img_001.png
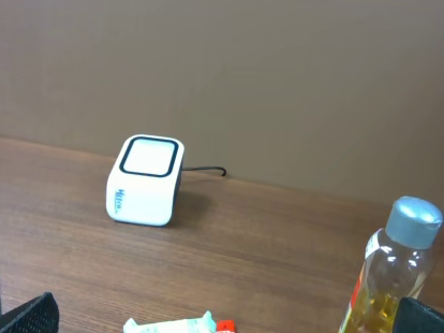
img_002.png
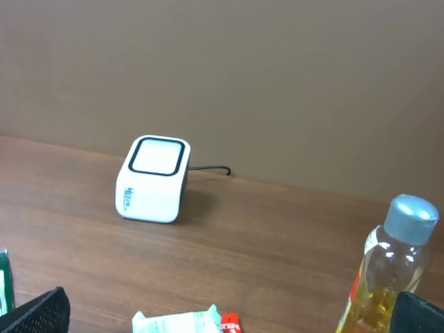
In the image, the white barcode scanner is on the left.
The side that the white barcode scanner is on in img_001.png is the left.
